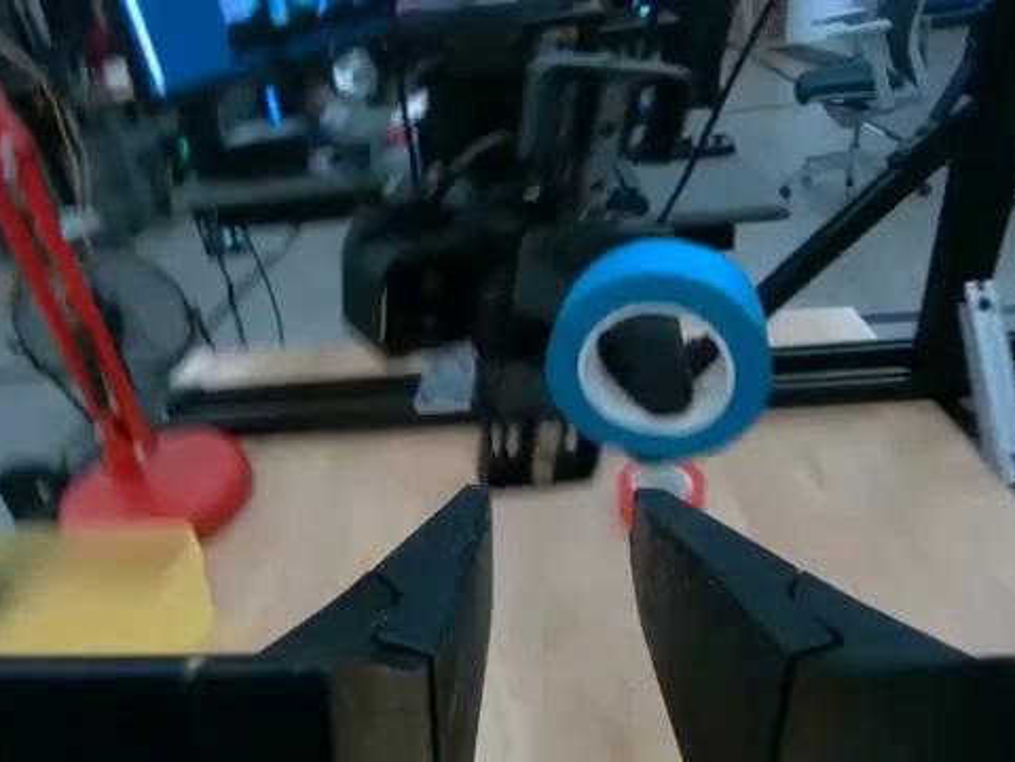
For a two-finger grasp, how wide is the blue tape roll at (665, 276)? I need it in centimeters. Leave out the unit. 5.8
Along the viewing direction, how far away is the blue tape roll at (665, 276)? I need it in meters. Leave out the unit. 0.175
